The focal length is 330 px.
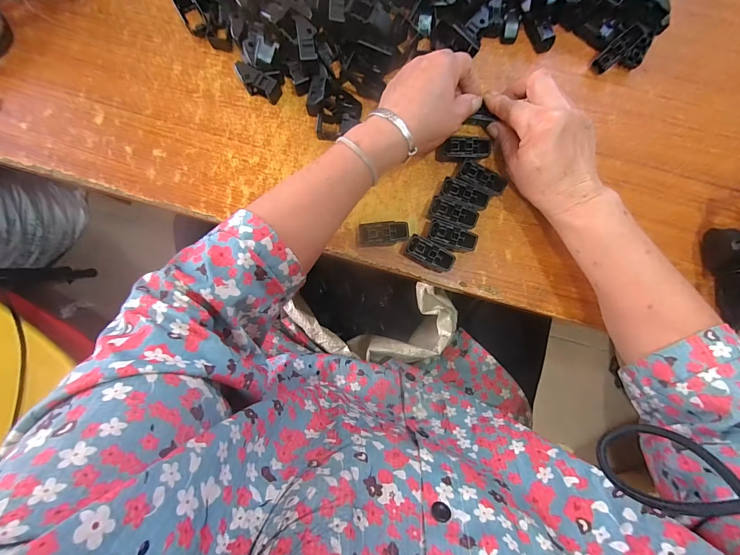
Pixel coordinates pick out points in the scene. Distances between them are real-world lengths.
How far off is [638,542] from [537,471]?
7.1 cm

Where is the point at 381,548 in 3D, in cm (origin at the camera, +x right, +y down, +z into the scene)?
(0.7, 15.2, 18.7)

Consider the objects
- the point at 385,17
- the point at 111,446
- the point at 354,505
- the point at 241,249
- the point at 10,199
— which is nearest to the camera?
the point at 111,446

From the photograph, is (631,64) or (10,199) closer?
(631,64)

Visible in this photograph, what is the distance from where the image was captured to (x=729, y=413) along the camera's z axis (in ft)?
0.75

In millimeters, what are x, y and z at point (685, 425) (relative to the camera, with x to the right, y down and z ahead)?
(236, 111, 249)

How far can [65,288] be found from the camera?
0.93 metres

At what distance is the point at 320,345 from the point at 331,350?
0.062 ft

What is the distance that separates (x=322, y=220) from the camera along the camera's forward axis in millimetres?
267

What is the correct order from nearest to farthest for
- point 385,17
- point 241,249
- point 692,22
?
point 241,249, point 385,17, point 692,22

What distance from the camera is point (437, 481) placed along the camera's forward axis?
22.8 cm

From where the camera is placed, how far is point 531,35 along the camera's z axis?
37.2 cm

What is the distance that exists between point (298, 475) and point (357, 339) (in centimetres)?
29.7

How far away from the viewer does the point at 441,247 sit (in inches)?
13.20

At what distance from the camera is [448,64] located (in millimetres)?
290

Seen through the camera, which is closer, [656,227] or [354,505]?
[354,505]

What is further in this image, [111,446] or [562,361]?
[562,361]

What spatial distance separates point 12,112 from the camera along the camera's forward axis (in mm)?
357

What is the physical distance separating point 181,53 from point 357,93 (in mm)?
200

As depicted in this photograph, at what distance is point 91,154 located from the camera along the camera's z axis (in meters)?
0.36

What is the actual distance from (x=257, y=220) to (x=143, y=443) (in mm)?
159

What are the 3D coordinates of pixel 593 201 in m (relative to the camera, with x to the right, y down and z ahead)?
(0.194, -0.066, 0.288)

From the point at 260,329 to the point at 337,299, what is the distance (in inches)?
11.71
